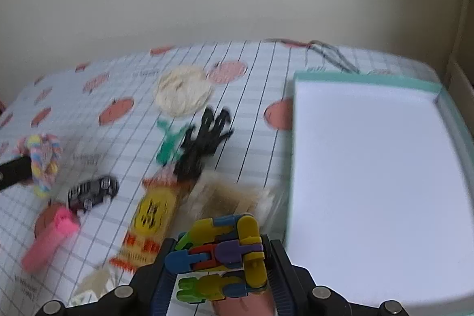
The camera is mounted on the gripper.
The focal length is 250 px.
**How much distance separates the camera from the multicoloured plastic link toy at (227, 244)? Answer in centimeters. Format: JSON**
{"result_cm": 9.5}

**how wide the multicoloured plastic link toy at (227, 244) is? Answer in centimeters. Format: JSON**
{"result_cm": 4.0}

